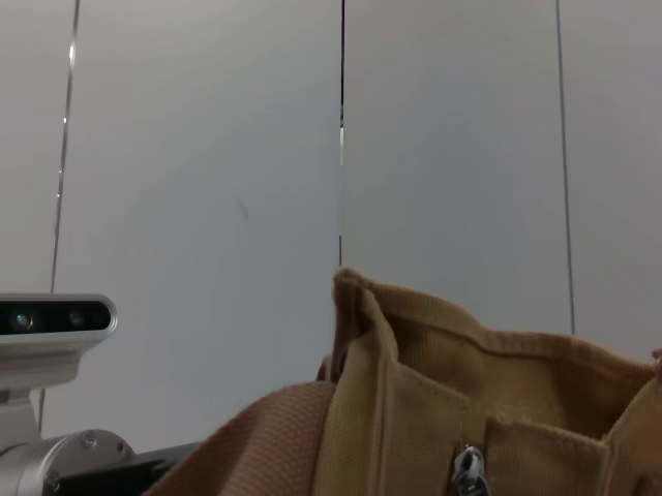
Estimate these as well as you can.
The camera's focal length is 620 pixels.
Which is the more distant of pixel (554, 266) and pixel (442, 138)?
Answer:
pixel (442, 138)
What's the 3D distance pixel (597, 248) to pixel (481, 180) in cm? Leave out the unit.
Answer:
15.4
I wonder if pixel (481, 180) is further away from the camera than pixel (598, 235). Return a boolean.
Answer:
true
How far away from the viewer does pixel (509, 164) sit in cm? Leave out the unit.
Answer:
67.6
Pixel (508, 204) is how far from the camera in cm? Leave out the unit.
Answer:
67.3
